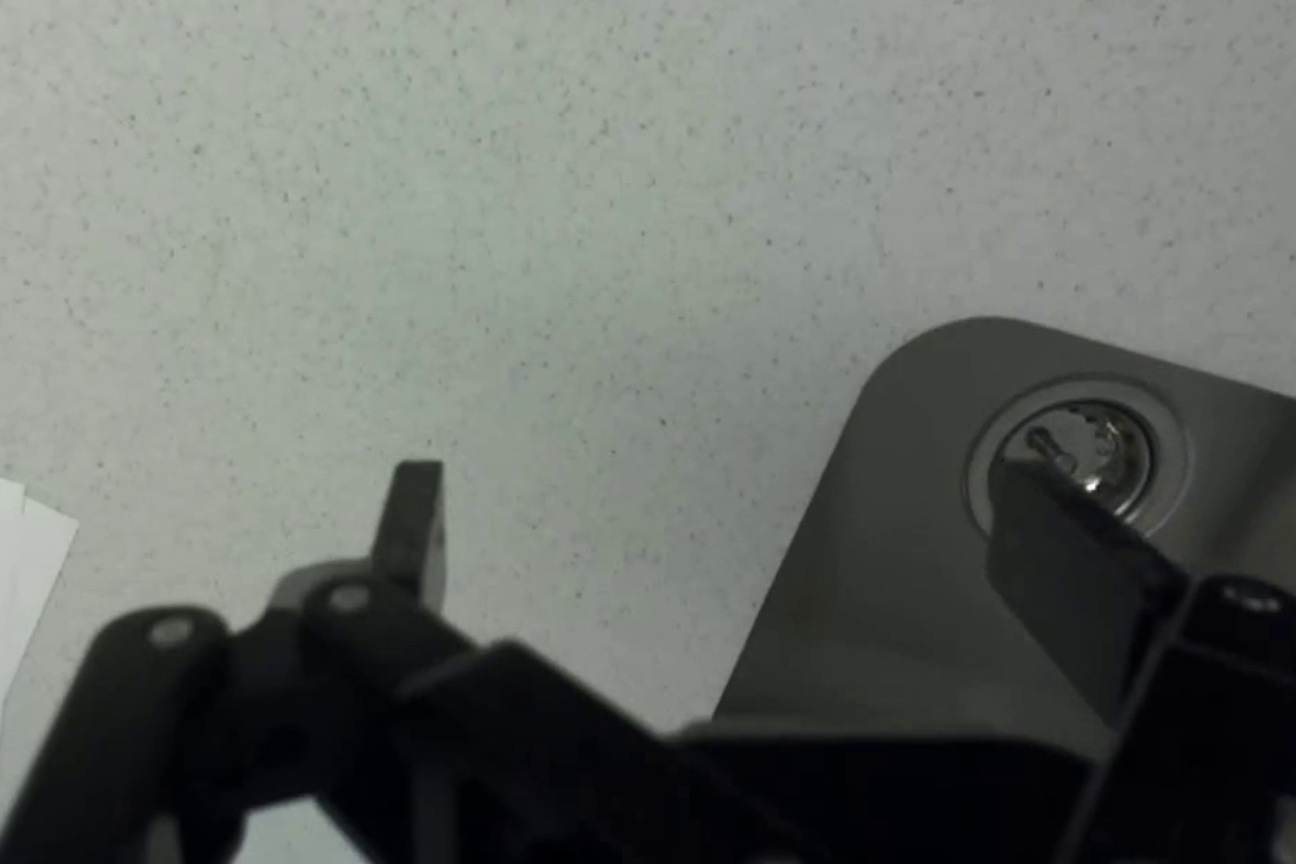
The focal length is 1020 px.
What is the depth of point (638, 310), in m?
0.374
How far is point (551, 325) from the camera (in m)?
0.378
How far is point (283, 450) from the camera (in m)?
0.405
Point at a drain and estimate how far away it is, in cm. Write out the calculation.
Location: (1090, 426)
Edge pixels: (972, 454), (1189, 458)
Span in pixels = √((1189 - 972)² + (458 - 454)²) = 217 px
Real span ≈ 8.2 cm
Depth = focal length × real span / span in pixels = 1020 × 8.2 / 217 = 38.5 cm
